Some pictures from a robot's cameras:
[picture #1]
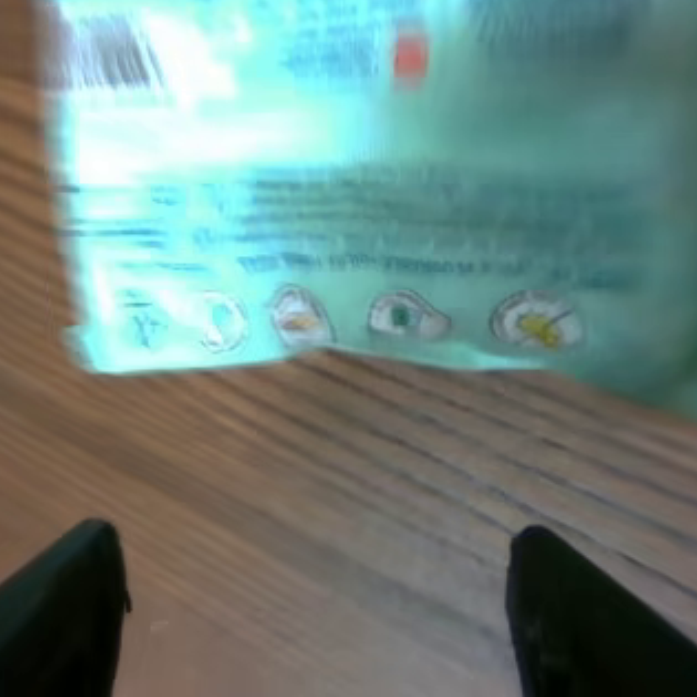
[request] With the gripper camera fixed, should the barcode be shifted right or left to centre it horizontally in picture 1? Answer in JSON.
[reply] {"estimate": "right"}
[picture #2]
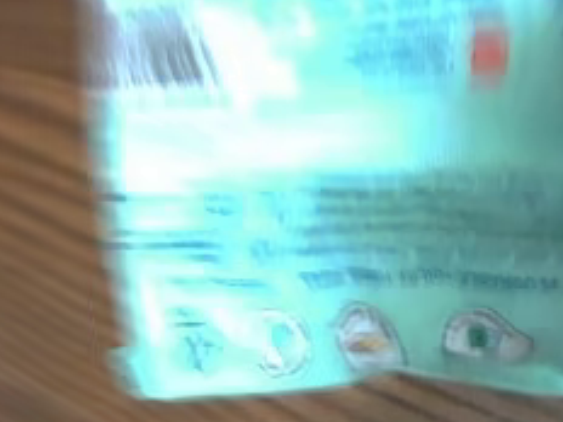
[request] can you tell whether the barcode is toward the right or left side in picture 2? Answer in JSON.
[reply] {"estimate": "left"}
